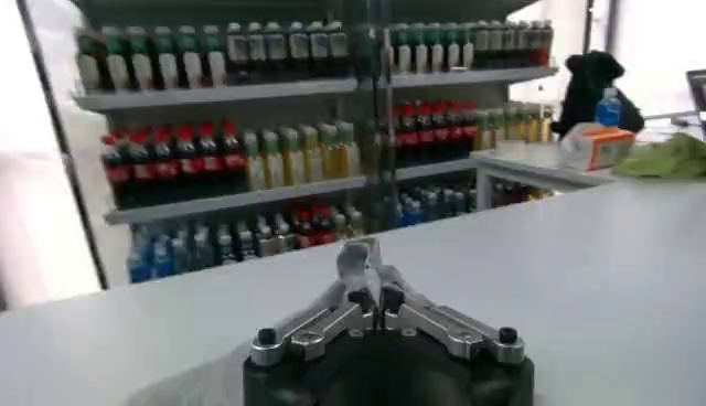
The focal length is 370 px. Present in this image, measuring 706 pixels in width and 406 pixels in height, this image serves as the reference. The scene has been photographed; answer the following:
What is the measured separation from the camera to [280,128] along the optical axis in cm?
139.1

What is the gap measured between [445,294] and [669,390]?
20.6cm

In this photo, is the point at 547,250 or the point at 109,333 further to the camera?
the point at 547,250

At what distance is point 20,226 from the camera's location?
1.60 m

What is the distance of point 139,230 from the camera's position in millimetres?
1441

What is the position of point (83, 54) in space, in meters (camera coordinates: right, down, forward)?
(-0.804, -0.454, 1.071)

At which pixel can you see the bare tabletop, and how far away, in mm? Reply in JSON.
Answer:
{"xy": [596, 287], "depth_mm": 422}

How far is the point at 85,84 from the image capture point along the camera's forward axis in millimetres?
1087

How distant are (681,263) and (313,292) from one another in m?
0.47

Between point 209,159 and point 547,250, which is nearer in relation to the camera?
point 547,250

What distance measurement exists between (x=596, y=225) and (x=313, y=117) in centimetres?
128.9

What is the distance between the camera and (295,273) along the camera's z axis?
510mm

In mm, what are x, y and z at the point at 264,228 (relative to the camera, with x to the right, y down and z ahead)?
(-334, 79, 1355)

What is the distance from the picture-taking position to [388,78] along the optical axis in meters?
1.22

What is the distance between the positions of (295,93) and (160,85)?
1.422ft

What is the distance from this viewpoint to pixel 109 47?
108.9 centimetres

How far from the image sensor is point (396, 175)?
57.55 inches
